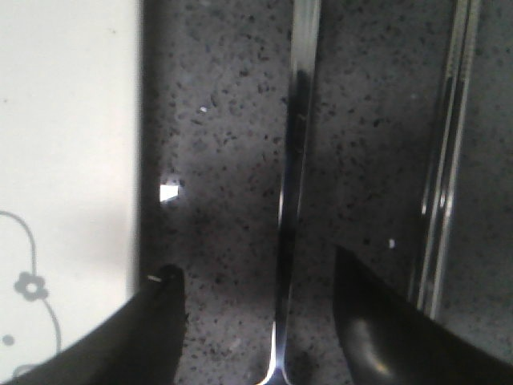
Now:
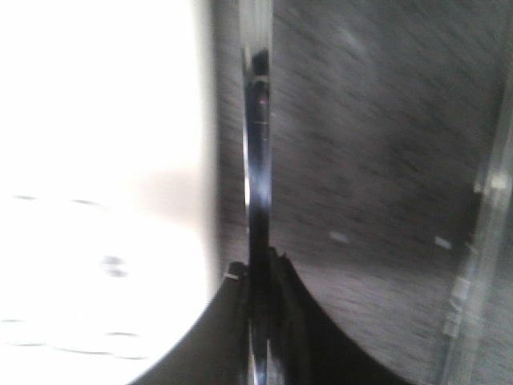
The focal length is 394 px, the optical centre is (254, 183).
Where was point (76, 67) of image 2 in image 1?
out of view
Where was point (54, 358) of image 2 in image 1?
out of view
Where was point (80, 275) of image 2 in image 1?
out of view
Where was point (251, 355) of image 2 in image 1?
on the gripper
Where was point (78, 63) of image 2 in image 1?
out of view
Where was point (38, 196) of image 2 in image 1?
out of view
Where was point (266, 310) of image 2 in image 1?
on the gripper
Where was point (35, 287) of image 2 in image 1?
out of view
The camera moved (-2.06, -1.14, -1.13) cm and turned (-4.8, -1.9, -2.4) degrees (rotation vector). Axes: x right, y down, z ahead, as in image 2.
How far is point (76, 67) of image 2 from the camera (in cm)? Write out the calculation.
Match in image 1: out of view, so can't triangulate
Estimated depth ≈ 13.9 cm
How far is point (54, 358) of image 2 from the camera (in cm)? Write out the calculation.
Match in image 1: out of view, so can't triangulate
Estimated depth ≈ 17.6 cm
